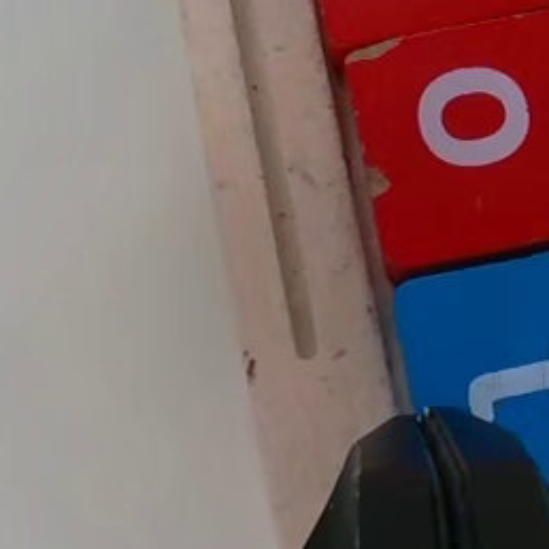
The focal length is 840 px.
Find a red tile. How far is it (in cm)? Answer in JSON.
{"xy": [477, 128], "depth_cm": 10.5}
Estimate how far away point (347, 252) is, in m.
0.108
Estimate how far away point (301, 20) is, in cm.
11.2
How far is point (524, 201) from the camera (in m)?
0.103
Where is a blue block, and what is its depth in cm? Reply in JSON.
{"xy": [530, 345], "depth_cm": 10.1}
